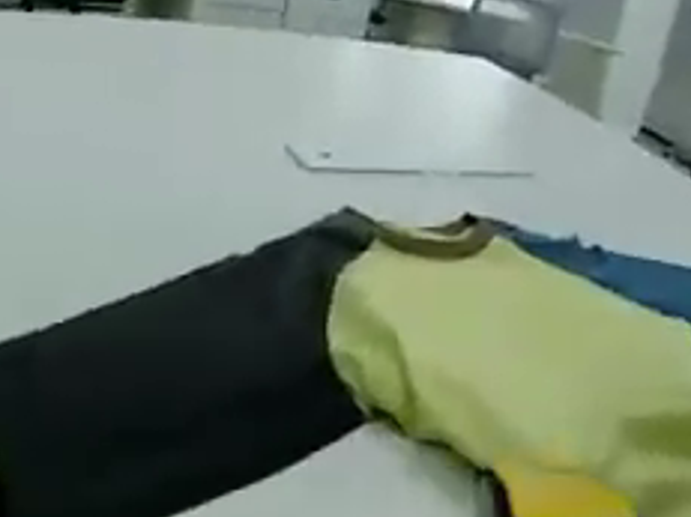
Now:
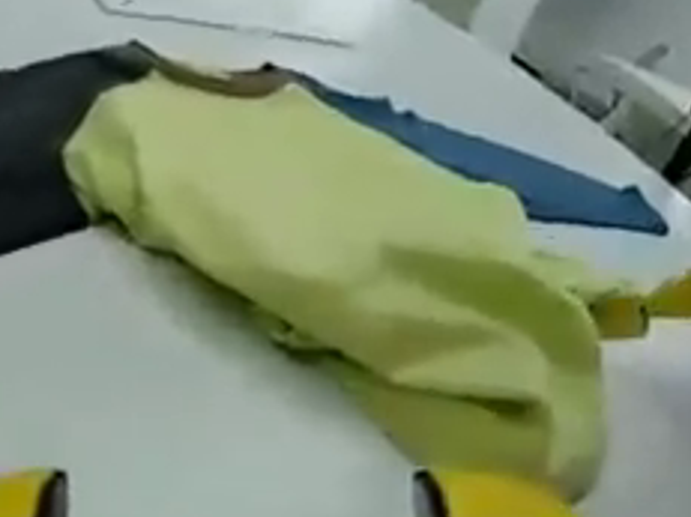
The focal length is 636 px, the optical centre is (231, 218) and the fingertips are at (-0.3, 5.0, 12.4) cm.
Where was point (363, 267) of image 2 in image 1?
[608, 444]
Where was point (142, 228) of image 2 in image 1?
[415, 423]
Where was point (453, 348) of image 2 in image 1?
[686, 504]
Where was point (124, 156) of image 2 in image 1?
[388, 351]
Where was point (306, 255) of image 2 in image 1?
[560, 439]
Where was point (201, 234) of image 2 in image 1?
[470, 426]
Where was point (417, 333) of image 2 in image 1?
[660, 498]
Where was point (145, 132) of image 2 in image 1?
[396, 319]
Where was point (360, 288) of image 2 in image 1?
[610, 467]
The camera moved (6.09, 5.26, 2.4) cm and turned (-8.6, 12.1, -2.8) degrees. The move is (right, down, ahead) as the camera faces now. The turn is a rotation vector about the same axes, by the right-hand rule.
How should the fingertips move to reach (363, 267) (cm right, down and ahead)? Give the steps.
Same point in image 1: (608, 444)
Lens distortion: too large to triangulate
Depth ≈ 26.2 cm
Right of the camera = (x - centre x) * depth / focal length = (363 - 231) * 26.2 / 636 = 5.4 cm
Down from the camera = (y - centre y) * depth / focal length = (267 - 218) * 26.2 / 636 = 2.0 cm
Offset = (right, down, depth) - fingertips = (5.4, 2.0, 26.2) - (-0.3, 5.0, 12.4) = (5.7, -3.0, 13.8) cm
If I closed now, would that point be between the fingertips? no
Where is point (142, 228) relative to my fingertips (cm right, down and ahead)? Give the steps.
Same point in image 1: (415, 423)
Lens distortion: too large to triangulate
Depth ≈ 28.7 cm
Right of the camera = (x - centre x) * depth / focal length = (142 - 231) * 28.7 / 636 = -4.0 cm
Down from the camera = (y - centre y) * depth / focal length = (228 - 218) * 28.7 / 636 = 0.5 cm
Offset = (right, down, depth) - fingertips = (-4.0, 0.5, 28.7) - (-0.3, 5.0, 12.4) = (-3.7, -4.5, 16.3) cm
If I closed now, would that point be between the fingertips? no
